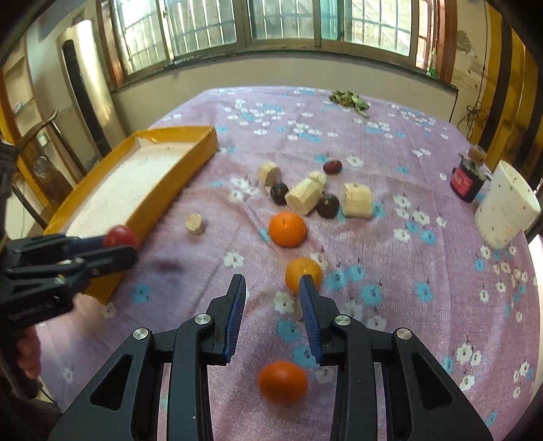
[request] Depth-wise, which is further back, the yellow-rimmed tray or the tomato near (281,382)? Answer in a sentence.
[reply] The yellow-rimmed tray is more distant.
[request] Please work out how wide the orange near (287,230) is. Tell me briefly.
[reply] Close to 3.6 centimetres.
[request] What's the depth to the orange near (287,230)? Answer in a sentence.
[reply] I'd estimate 19.0 centimetres.
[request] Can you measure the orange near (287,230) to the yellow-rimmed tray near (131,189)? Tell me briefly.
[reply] About 27.9 centimetres apart.
